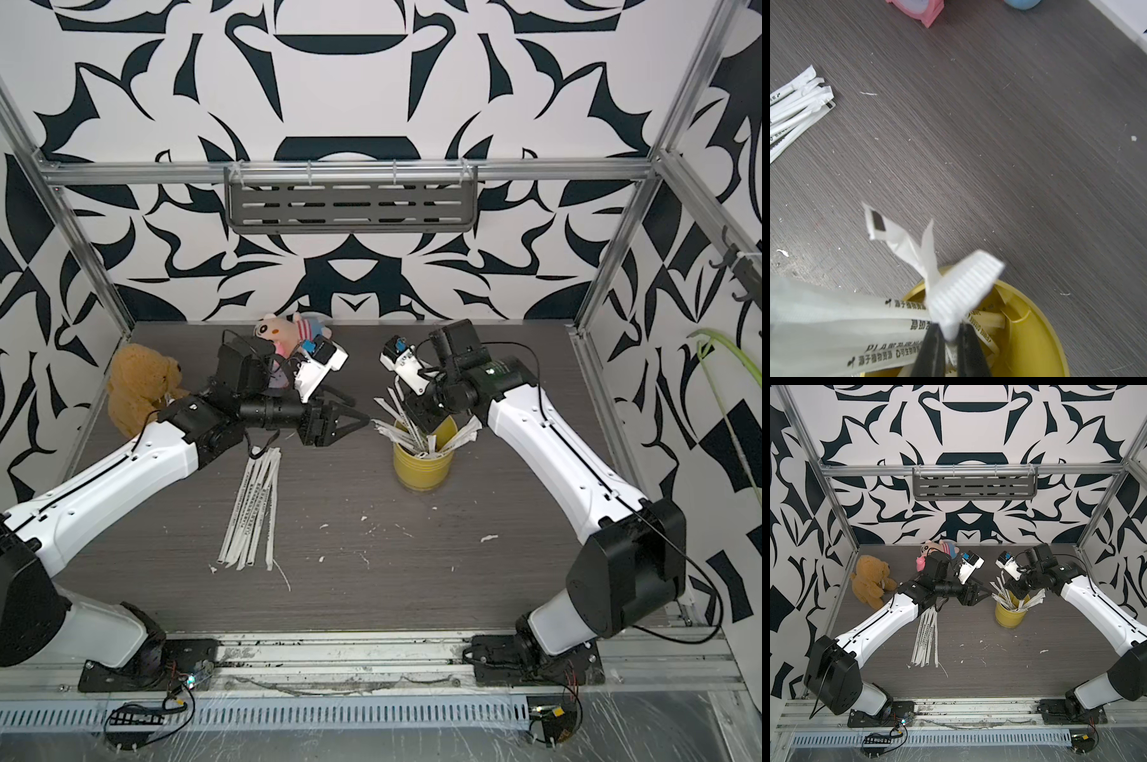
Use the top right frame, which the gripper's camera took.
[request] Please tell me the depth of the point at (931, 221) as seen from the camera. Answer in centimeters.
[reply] 30.2 centimeters.
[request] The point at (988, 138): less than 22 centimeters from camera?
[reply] No.
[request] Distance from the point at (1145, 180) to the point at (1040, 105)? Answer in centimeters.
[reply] 15.8 centimeters.
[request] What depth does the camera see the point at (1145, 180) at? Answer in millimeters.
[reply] 319 millimeters.
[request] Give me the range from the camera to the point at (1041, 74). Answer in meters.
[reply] 0.345 meters.
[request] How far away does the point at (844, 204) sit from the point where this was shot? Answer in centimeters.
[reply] 30.5 centimeters.
